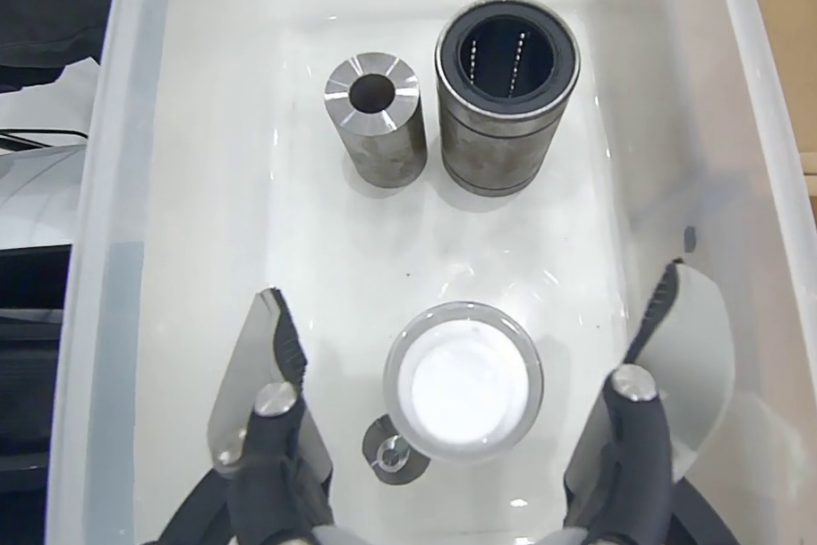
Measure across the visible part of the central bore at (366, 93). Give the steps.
Physical size ≈ 1.8 cm
Opposite edges: (348, 93), (395, 93)
Size in the image = 395 − 348 = 47 px
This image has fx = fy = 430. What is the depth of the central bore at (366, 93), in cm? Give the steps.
Distance from the camera = focal length × physical size / size in the image = 430 × 1.8 / 47 = 16.5 cm
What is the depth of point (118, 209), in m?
0.112
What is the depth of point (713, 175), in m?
0.138
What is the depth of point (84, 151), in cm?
47.9
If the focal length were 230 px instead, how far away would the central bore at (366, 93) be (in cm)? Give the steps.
Distance from the camera = focal length × physical size / size in the image = 230 × 1.8 / 47 = 8.8 cm
